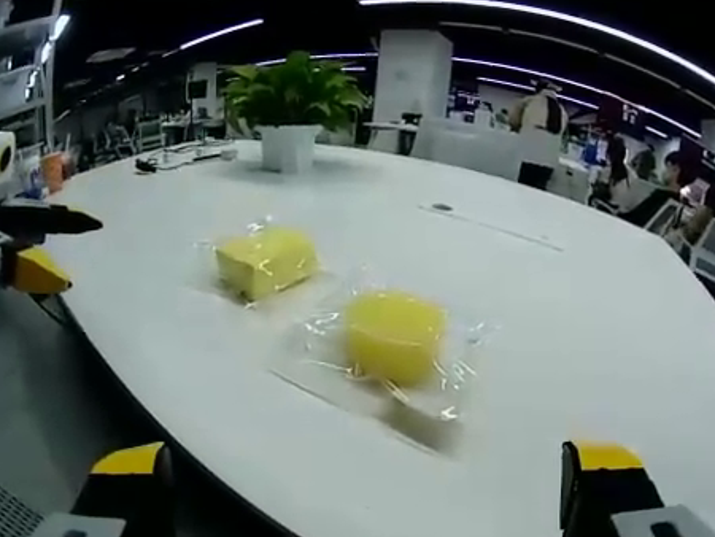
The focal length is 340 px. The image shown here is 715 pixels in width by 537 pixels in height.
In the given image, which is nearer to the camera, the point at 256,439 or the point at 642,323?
the point at 256,439

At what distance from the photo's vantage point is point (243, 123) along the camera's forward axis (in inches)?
31.69

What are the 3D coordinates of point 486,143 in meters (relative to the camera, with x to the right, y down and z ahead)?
(0.495, -0.496, 1.171)

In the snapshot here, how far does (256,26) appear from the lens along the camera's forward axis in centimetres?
437.5

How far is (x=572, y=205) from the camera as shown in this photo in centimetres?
87.3

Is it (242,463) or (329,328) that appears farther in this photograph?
(329,328)

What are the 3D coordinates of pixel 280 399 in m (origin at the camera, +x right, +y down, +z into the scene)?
(-0.055, 0.092, 0.219)

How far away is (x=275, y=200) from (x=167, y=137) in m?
5.619

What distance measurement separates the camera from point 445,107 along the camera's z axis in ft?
16.785

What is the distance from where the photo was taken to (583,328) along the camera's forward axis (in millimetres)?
314

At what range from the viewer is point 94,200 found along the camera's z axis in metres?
0.678

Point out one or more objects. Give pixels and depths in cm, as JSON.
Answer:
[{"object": "big white table", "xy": [604, 339], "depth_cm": 29.6}, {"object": "round block", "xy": [394, 336], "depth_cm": 23.6}, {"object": "potted plant", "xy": [289, 108], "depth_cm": 74.8}, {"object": "square block", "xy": [266, 261], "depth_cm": 31.6}]

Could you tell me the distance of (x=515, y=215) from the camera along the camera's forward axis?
0.663 metres

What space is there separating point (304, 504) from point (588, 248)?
2.145ft

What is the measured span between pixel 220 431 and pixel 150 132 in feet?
20.080

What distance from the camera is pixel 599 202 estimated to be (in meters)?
2.226

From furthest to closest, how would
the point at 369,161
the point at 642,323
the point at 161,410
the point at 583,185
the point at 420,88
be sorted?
1. the point at 420,88
2. the point at 583,185
3. the point at 369,161
4. the point at 642,323
5. the point at 161,410

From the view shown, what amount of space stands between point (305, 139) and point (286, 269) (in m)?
0.576
